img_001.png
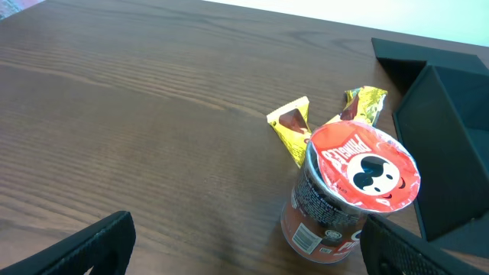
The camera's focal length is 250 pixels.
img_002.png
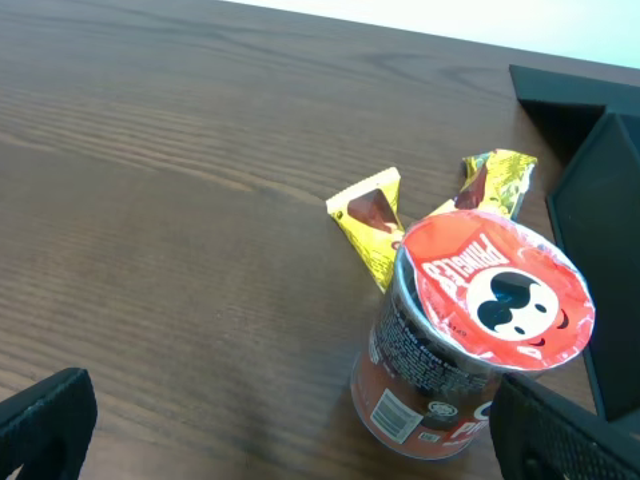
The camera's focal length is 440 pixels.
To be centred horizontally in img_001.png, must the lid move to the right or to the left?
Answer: Left
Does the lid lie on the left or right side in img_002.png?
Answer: Right
